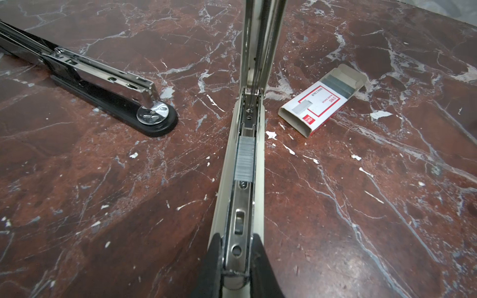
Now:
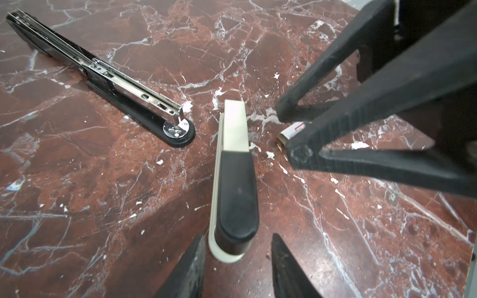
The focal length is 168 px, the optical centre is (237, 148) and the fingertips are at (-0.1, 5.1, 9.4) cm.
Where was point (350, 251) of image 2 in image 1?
[394, 247]
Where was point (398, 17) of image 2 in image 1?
out of view
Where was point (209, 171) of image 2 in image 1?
[195, 160]
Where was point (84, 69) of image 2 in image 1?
[43, 59]
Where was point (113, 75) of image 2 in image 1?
[78, 62]
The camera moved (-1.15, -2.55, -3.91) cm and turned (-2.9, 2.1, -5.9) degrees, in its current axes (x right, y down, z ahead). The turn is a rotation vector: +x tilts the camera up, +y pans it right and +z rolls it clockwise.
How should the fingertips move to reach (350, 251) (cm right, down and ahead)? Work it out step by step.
Match in image 1: (394, 247)
Lens distortion: small
Without the rotation = (394, 247) rotated by (2.9, -2.1, 5.9) degrees = (369, 247)
Disparity in x = 369 − 350 = 19 px
Pixels from centre = 369 − 237 = 132 px
Depth = (focal length × move right − pixels from centre × move ahead) ÷ disparity = (168 × (-1.15) − 132 × (-3.91)) ÷ 19 = (-193.2 − (-516.12)) ÷ 19 = 322.92 ÷ 19 = 17.0 cm
Right of the camera ≈ 11.5 cm
Down from the camera ≈ 9.9 cm
From the fingertips = (right, down, depth) − fingertips = (11.5, 9.9, 17.0) − (-0.1, 5.1, 9.4) = (11.6, 4.8, 7.6) cm
Would the fingertips close on that exact spot? no
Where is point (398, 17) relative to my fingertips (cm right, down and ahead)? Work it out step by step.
Match in image 1: out of view, so can't triangulate
Depth by eye ≈ 8.9 cm
Right of the camera ≈ 8.6 cm
Down from the camera ≈ -6.6 cm
From the fingertips = (right, down, depth) − fingertips = (8.6, -6.6, 8.9) − (-0.1, 5.1, 9.4) = (8.7, -11.7, -0.5) cm
Would the fingertips close on that exact spot? no
